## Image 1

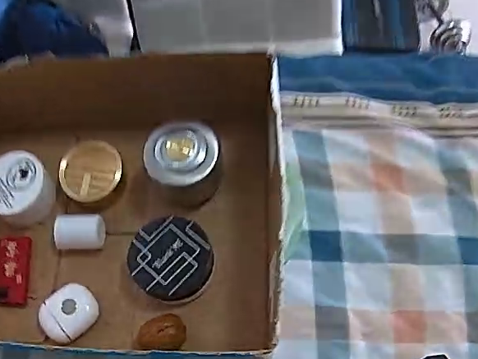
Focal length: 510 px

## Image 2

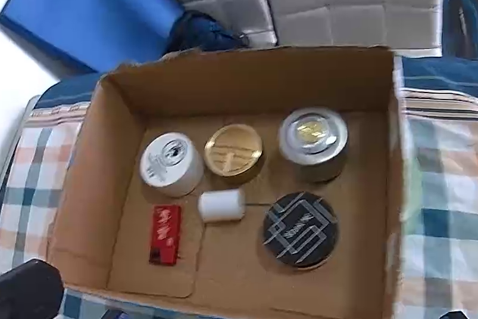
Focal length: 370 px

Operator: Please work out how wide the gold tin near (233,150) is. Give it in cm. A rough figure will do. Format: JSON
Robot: {"result_cm": 7}
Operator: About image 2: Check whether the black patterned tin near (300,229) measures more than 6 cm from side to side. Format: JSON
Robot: {"result": true}
